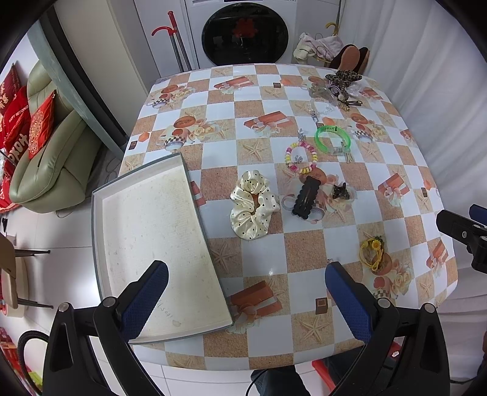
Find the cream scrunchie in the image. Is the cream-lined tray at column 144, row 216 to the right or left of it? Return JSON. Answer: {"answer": "left"}
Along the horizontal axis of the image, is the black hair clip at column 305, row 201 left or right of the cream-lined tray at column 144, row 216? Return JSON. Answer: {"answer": "right"}
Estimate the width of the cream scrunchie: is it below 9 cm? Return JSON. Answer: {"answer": true}
